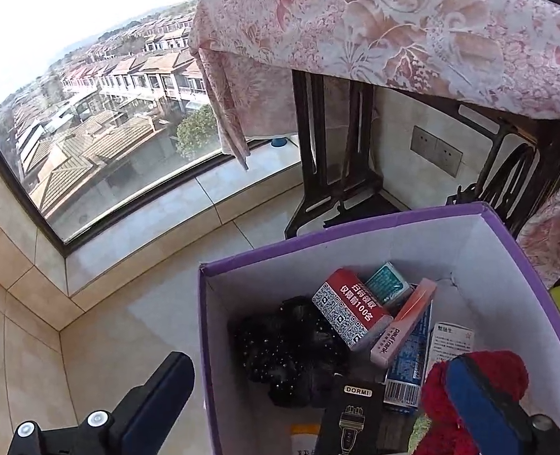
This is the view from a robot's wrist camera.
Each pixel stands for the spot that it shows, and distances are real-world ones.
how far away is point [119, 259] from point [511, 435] 96.7cm.
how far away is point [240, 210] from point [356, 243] 79.4cm.
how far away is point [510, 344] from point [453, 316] 7.0cm.
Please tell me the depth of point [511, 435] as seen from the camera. 4.5cm.
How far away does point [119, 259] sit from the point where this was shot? 83.8cm.
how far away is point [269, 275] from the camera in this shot 22.3cm.
